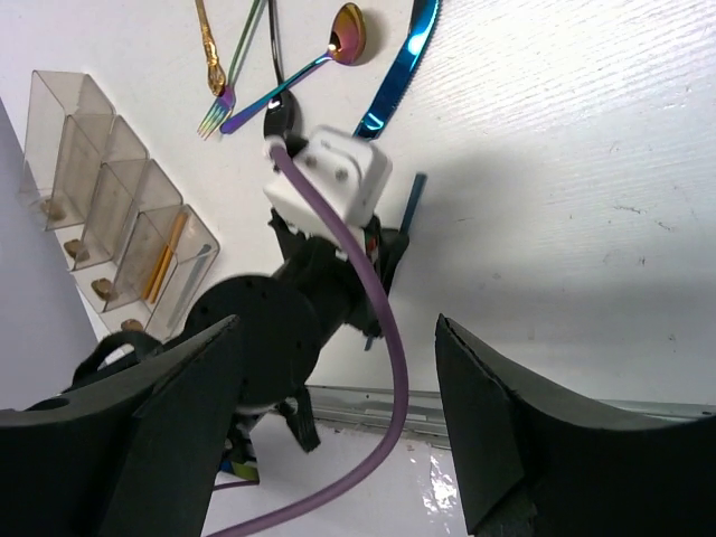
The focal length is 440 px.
- How far is the fingertip position from the iridescent spoon at (347, 44)? Round it.
- Roughly 28 centimetres.
- Determine whether the blue knife is positioned to the right of the gripper in the frame. Yes or no?
- Yes.
- How far does the arm still need to advance before the fingertips are even with the blue knife? Round it.
- Roughly 26 centimetres.
